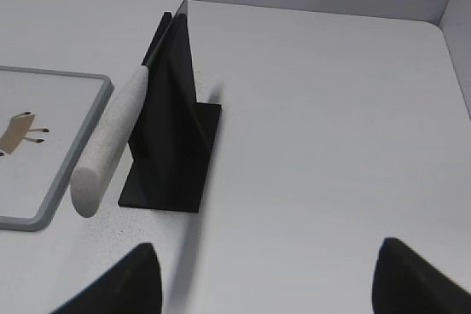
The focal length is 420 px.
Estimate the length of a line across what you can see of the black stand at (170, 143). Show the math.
True size ~ 17.5 cm
Opposite edges: (158, 209), (190, 47)
Size in the image = sqrt((190 - 158)**2 + (209 - 47)**2) = 165 px
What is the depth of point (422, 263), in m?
0.10
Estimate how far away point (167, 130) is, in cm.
38.3
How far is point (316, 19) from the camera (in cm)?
63.3
